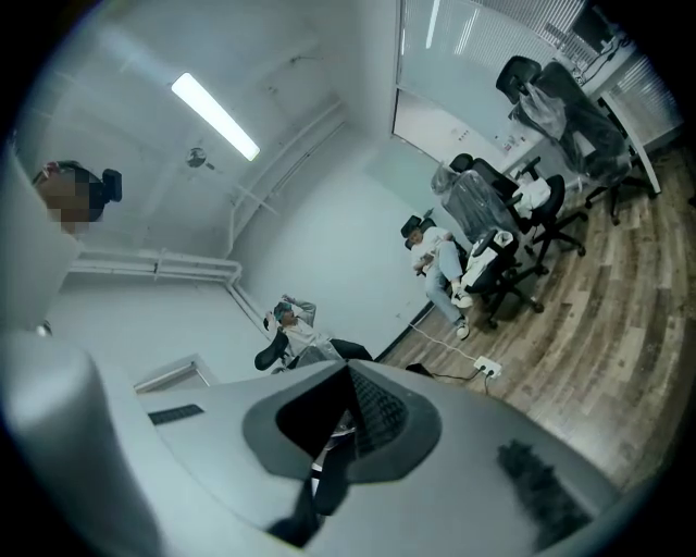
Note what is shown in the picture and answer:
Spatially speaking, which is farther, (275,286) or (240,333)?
(275,286)

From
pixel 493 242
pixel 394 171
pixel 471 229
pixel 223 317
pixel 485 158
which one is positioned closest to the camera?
pixel 493 242

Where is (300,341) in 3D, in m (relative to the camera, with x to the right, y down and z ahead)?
(-0.582, 0.722, 1.816)

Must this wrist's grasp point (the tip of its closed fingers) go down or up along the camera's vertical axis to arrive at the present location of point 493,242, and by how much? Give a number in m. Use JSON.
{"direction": "up", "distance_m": 0.292}

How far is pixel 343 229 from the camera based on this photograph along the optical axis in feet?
8.46

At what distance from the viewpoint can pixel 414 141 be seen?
2.09 metres

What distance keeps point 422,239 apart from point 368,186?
1.33 metres

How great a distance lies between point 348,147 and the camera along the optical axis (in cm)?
252.7

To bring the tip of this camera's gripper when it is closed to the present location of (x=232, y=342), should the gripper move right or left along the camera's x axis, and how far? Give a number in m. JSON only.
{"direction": "left", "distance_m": 1.570}

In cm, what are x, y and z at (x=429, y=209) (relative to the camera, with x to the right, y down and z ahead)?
(126.1, -112.5, 237.4)

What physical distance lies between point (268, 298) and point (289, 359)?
1.96 meters

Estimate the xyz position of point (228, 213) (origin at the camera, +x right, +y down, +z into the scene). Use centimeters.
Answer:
(-208.6, -113.0, 233.8)

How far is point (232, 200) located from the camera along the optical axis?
2223 millimetres

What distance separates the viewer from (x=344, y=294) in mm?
2587

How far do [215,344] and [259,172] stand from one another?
8.576 feet

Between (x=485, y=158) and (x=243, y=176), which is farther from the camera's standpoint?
(x=243, y=176)

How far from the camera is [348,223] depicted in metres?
2.57

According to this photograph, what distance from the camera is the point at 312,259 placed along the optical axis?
2.63 metres

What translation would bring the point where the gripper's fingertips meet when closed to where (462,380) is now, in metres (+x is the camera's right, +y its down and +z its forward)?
(0.858, 0.711, 0.880)

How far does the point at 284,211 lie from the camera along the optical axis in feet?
8.78

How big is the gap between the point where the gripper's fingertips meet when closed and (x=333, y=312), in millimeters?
2558

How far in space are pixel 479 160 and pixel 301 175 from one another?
2.70 meters

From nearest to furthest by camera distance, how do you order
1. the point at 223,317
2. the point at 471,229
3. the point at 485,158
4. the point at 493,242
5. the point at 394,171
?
the point at 493,242
the point at 471,229
the point at 485,158
the point at 223,317
the point at 394,171

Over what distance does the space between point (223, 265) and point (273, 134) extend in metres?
2.20

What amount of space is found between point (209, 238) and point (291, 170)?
190.1 cm

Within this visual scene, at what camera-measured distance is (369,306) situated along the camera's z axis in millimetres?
2551

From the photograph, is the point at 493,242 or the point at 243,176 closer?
the point at 493,242
